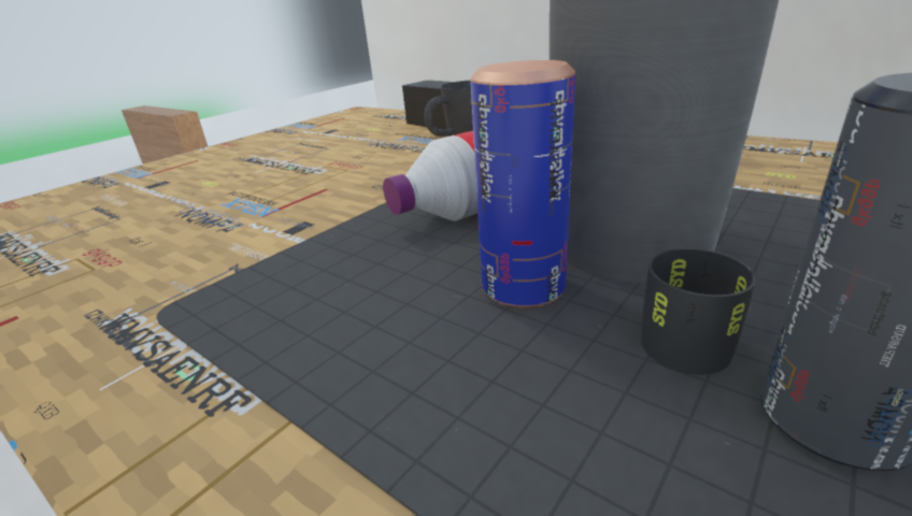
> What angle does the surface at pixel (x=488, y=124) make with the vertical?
about 0°
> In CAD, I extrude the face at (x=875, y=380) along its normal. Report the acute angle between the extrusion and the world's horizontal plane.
about 0°
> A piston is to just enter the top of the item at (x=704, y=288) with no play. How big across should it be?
about 4.3 centimetres
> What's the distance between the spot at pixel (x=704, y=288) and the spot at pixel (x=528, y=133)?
about 12.3 centimetres
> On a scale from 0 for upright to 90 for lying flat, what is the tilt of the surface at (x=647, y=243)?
about 3°
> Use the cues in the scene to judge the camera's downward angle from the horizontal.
about 28°
